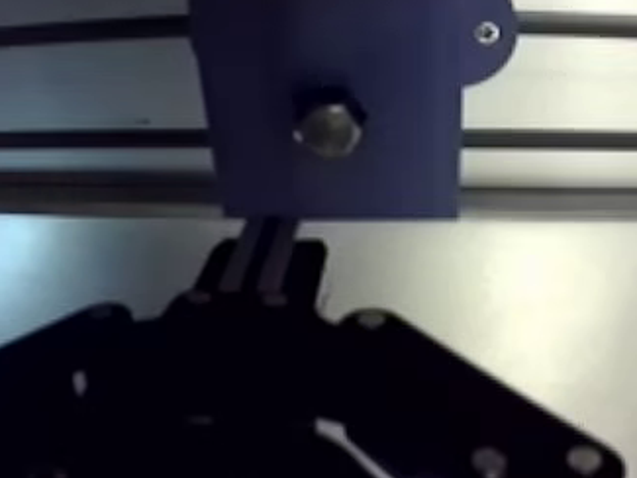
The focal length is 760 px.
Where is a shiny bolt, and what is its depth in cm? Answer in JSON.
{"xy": [328, 130], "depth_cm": 20.4}
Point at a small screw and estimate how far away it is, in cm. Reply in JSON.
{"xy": [489, 30], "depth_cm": 26.4}
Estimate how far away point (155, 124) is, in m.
0.295
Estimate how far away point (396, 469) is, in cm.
11.9
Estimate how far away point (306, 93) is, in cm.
20.7
